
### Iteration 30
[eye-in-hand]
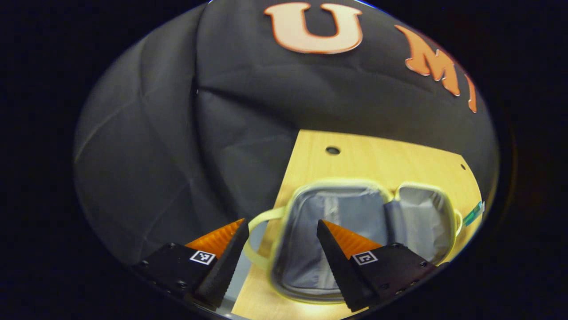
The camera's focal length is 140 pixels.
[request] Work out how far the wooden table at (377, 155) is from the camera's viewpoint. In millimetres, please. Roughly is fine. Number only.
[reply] 406

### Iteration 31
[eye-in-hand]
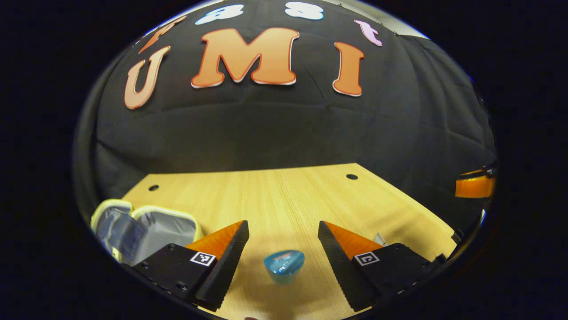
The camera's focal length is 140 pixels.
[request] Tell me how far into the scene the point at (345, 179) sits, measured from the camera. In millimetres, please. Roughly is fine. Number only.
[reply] 498
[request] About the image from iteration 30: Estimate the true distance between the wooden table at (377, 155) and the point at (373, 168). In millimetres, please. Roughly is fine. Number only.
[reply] 86
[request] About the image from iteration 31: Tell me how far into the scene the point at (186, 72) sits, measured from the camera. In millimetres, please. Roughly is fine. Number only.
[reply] 309
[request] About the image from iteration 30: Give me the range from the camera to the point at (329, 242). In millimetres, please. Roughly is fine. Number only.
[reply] 94
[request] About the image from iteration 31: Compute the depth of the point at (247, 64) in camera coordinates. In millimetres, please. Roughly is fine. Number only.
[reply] 318
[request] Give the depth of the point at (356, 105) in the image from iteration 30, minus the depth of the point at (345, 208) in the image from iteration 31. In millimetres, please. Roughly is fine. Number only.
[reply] 91
